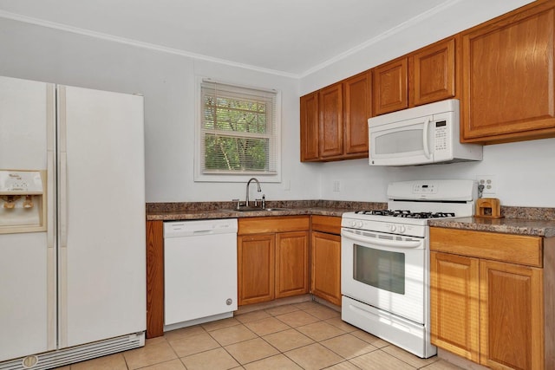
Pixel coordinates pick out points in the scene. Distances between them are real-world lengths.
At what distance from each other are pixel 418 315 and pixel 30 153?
2654 millimetres

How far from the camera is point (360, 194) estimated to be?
142 inches

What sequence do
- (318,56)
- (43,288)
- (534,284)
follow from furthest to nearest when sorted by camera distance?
1. (318,56)
2. (43,288)
3. (534,284)

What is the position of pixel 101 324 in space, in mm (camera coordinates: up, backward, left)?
(-938, -2342, 1186)

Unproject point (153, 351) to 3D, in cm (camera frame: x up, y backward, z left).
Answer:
(-116, -243, 86)

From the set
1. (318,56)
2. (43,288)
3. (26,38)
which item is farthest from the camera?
(318,56)

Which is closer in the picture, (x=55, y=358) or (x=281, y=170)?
(x=55, y=358)

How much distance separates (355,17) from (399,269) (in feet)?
6.49

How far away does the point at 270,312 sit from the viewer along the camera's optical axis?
320 cm

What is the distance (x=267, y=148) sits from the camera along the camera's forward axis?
3951 mm

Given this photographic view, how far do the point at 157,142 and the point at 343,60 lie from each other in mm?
2022

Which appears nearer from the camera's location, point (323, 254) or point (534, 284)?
point (534, 284)

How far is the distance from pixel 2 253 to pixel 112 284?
656 millimetres

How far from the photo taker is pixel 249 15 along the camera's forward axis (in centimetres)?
272

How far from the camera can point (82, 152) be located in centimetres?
230

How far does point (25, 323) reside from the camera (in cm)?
212

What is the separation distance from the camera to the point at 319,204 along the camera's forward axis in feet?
13.6

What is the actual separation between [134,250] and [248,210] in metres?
1.24

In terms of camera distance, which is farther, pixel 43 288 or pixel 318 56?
pixel 318 56

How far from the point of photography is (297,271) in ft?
11.0

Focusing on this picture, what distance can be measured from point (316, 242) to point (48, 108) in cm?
238

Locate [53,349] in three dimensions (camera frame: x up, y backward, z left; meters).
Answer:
(-1.04, -2.19, 1.41)

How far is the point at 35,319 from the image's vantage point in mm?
2146
